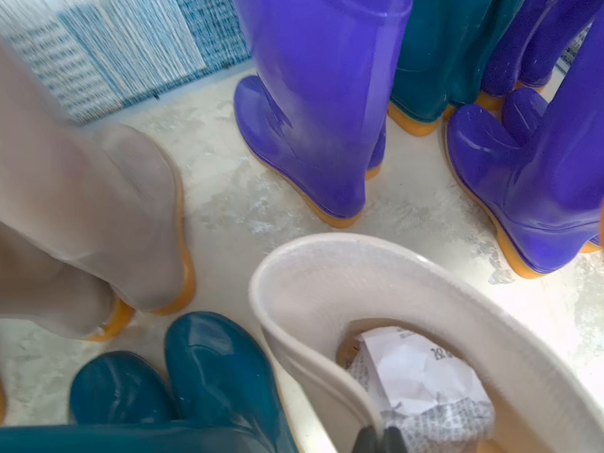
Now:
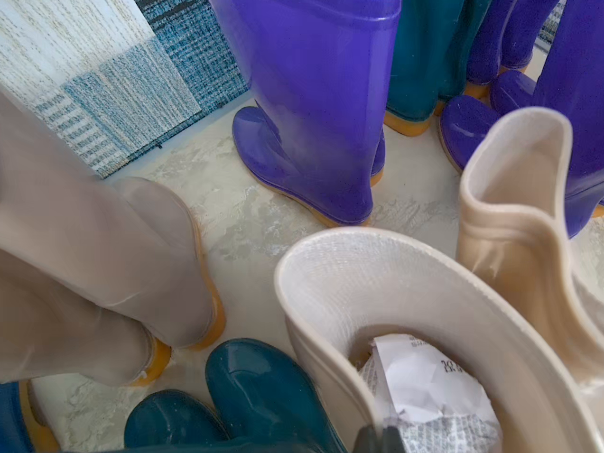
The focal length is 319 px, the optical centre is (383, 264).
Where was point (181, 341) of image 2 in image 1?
[144, 305]
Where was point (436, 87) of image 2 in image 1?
[448, 91]
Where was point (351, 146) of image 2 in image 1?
[346, 138]
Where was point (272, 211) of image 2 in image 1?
[261, 186]
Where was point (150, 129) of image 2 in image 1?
[148, 76]
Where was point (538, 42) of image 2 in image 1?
[559, 63]
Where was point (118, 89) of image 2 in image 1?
[119, 29]
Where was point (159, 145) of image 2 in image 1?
[156, 95]
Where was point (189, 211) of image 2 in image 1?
[175, 171]
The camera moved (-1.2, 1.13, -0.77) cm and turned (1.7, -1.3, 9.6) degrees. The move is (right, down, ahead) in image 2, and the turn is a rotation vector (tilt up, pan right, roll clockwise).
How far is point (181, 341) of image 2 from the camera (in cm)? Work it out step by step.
In image 1: (144, 305)
Lens distortion: small
Corrected for the turn = (144, 305) rotated by (-1.7, 1.3, -9.6) degrees = (164, 352)
Disparity in x = 164 − 181 = -17 px
Pixels from centre = 164 − 383 = -219 px
Depth = (focal length × move right − pixels from centre × move ahead) ÷ disparity = (319 × (-1.2) − (-219) × (-0.77)) ÷ (-17) = (-382.8 − 168.63) ÷ (-17) = -551.43 ÷ (-17) = 32.4 cm
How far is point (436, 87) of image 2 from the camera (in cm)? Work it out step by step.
In image 1: (448, 91)
Lens distortion: small, but non-square pixels can throw off triangulation
Depth ≈ 42.8 cm
